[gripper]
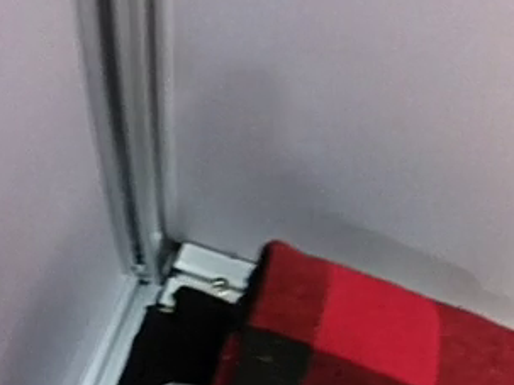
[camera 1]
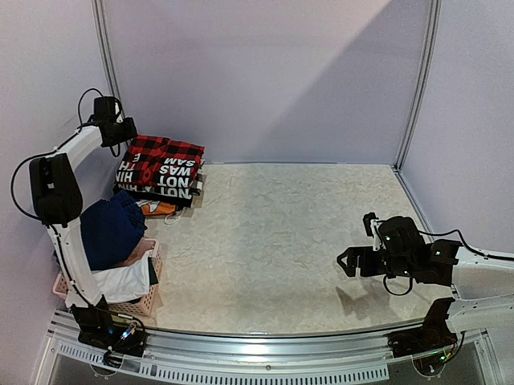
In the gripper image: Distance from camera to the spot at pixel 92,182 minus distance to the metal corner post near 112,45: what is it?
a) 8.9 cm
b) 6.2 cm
b
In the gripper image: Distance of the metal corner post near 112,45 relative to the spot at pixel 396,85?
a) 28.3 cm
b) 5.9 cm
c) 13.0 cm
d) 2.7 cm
c
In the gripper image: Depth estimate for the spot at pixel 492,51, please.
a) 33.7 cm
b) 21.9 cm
b
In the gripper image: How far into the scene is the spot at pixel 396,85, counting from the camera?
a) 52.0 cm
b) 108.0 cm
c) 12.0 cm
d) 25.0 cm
d
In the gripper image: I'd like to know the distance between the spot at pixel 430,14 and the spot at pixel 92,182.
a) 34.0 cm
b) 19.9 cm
b
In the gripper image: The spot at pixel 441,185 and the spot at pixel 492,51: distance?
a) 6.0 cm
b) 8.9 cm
b
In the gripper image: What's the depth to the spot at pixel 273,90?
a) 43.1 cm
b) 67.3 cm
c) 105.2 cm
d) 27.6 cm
d
